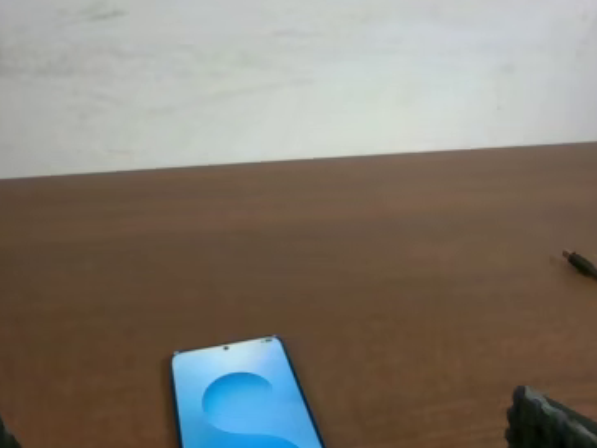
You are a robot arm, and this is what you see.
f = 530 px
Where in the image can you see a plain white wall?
(227, 38)
